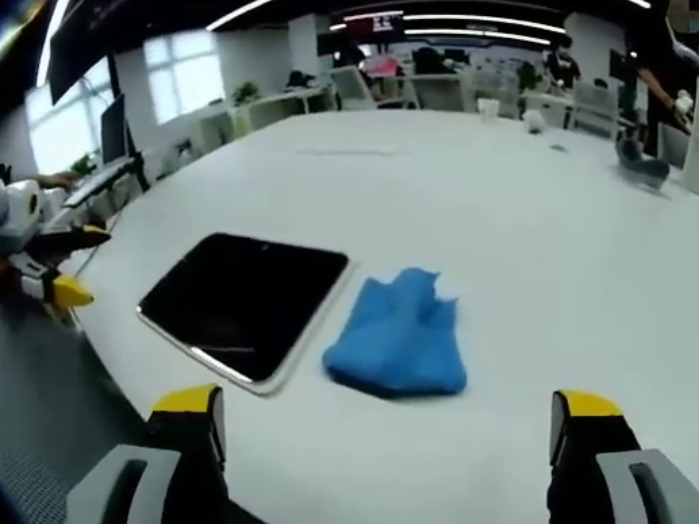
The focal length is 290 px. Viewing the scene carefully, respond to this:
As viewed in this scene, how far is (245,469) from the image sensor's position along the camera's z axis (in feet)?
0.459

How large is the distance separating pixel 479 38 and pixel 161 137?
5915 millimetres

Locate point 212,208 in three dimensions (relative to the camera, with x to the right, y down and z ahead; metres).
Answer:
(-0.248, -0.096, 0.468)

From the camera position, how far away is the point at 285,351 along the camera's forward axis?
0.683 ft

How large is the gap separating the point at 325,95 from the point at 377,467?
4.812 meters

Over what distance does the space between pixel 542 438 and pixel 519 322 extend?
0.101m

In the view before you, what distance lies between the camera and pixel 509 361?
0.175m

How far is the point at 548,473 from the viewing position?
104 mm

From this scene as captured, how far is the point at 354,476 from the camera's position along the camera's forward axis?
133mm

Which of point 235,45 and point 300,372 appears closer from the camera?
point 300,372

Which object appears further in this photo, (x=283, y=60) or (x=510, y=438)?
(x=283, y=60)

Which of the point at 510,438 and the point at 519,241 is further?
the point at 519,241

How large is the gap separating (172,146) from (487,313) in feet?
17.478

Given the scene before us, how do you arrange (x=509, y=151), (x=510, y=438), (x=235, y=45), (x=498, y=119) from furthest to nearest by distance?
(x=235, y=45)
(x=498, y=119)
(x=509, y=151)
(x=510, y=438)

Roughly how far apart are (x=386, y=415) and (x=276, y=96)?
4.509 meters

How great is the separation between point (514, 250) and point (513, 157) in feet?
1.173

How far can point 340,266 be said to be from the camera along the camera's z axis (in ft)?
0.917

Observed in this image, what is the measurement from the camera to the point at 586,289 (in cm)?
20.8

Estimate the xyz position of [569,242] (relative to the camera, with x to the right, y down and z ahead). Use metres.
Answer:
(0.262, -0.025, 0.267)

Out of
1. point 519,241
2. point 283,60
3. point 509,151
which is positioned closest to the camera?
point 519,241

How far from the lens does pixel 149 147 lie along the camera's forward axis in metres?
3.607

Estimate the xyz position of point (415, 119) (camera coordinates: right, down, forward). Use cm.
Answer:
(21.5, -48.4, 85.8)

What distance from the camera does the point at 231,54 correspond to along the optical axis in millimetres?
4180
